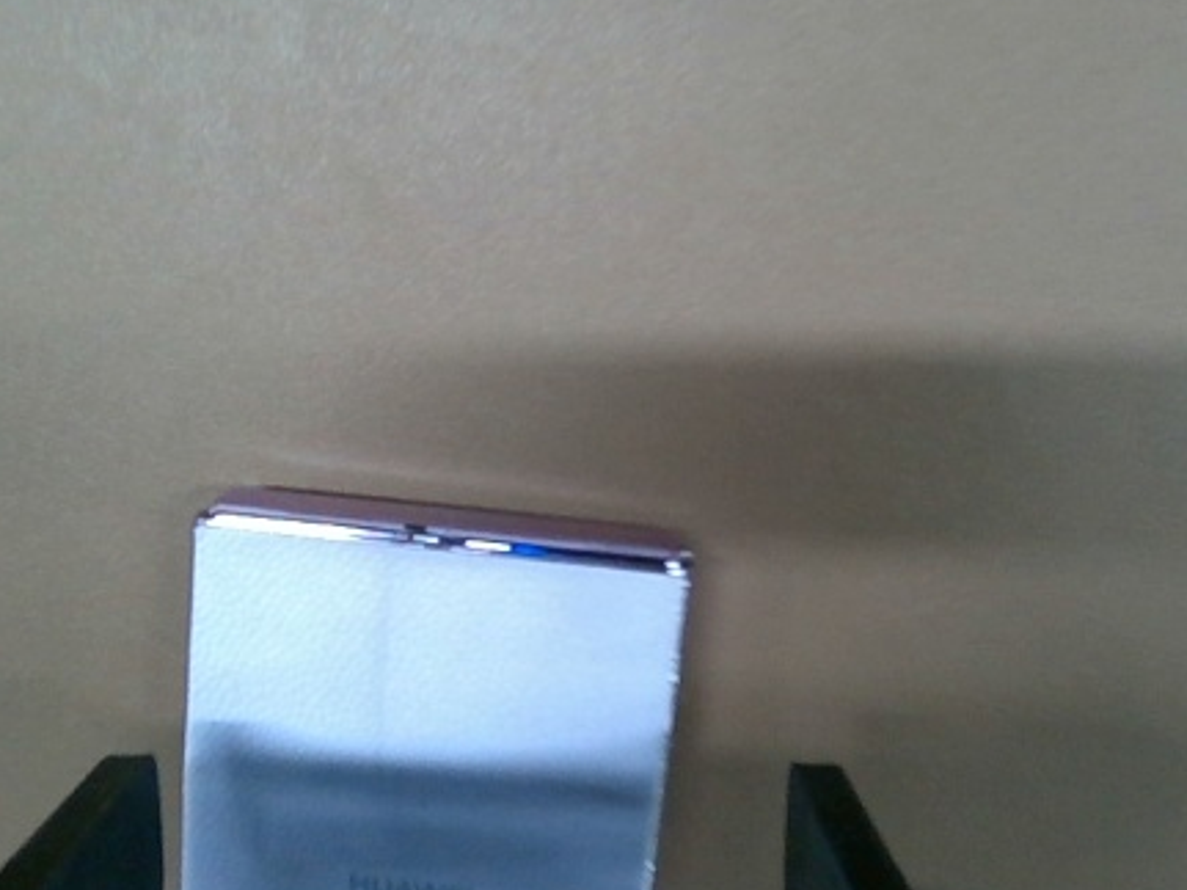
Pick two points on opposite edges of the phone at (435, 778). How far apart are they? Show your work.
Physical size ≈ 7.5 cm
Endpoints: (184, 750), (663, 804)
Apparent size = sqrt((663 - 184)^2 + (804 - 750)^2) = 482 px
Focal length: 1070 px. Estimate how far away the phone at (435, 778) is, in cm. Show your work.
Distance = focal length * physical size / apparent size = 1070 * 7.5 / 482 = 16.6 cm
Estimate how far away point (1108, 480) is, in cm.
16.3
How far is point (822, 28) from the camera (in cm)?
15.7
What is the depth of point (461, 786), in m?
0.165
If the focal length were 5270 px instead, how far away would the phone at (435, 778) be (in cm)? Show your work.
Distance = focal length * physical size / apparent size = 5270 * 7.5 / 482 = 82.0 cm
